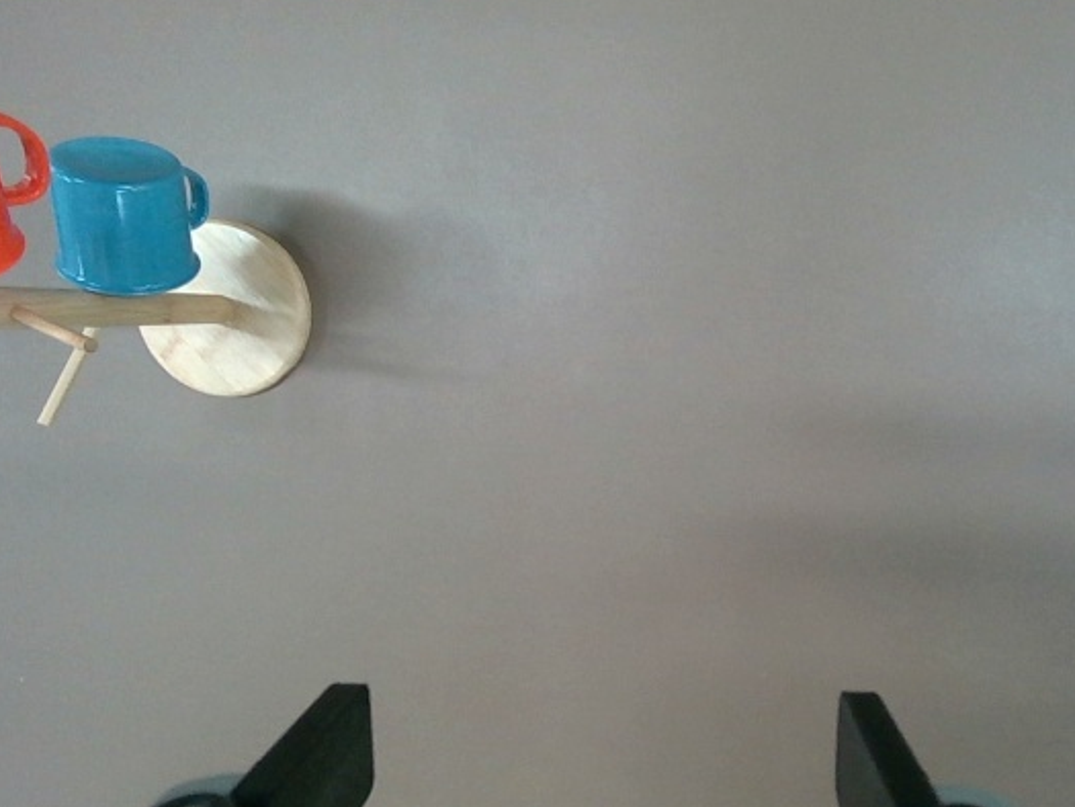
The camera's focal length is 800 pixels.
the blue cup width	8.5 cm
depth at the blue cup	43.1 cm
